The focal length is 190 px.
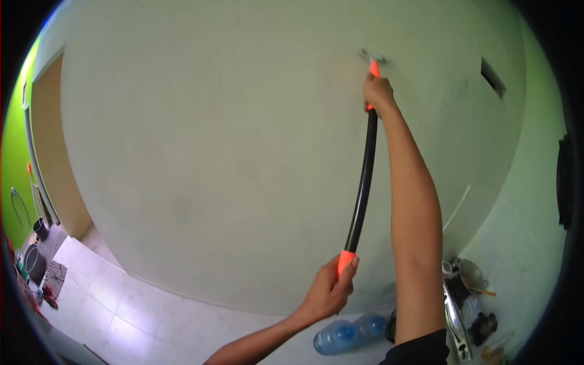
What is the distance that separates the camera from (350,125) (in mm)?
535

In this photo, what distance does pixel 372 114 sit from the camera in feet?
1.122

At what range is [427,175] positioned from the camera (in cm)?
22.3

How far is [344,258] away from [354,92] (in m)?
0.460

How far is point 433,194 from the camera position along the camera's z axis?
0.686ft

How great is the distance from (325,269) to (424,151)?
524mm

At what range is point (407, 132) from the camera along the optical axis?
0.258 meters

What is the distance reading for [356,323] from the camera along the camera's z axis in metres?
1.045

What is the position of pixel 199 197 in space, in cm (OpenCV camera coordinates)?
(-32.4, 5.5, 65.2)

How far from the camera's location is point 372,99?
312 mm

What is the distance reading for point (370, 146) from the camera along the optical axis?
1.086ft

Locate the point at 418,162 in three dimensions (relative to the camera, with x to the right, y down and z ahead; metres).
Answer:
(0.205, -0.031, 0.234)

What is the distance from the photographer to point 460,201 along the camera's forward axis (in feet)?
2.150

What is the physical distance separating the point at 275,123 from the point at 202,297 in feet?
4.127

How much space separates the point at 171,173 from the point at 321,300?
2.080ft

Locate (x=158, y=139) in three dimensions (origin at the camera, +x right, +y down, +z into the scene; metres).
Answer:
(-0.441, -0.151, 0.528)
